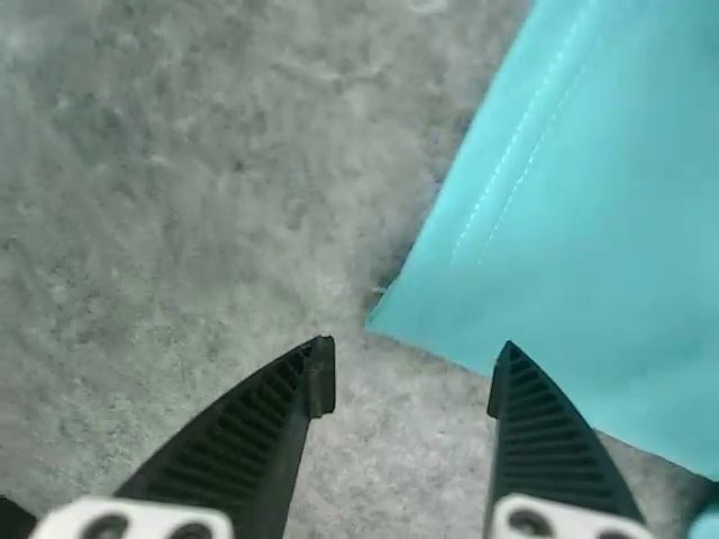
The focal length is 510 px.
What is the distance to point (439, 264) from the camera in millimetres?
133

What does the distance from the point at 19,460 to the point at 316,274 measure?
0.122 m

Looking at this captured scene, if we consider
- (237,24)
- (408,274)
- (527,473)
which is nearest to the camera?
(527,473)

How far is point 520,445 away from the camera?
0.092 meters

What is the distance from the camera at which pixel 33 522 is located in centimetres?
17.8

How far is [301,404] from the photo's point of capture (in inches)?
4.34

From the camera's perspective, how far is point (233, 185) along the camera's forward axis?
12.5 cm

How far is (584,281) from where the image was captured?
0.134 metres

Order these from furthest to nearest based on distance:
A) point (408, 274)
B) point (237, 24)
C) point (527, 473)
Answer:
1. point (408, 274)
2. point (237, 24)
3. point (527, 473)

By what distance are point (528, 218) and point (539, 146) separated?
0.059 feet

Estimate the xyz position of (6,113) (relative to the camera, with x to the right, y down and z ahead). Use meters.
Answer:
(-0.085, -0.036, 0.118)

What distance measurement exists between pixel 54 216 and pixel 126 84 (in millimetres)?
40

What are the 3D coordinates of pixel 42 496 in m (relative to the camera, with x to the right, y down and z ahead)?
(-0.113, 0.078, 0.173)

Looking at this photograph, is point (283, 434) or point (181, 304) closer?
point (283, 434)

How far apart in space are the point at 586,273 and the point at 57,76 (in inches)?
5.36

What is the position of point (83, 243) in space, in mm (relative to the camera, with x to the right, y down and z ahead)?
(-74, -7, 132)

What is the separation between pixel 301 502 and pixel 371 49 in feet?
0.468

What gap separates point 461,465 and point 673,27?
0.133m

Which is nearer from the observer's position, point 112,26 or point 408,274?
point 112,26

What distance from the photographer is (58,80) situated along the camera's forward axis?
11.5cm

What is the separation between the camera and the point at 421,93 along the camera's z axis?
115 mm

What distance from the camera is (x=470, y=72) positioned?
0.113m

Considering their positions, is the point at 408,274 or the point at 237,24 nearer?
the point at 237,24
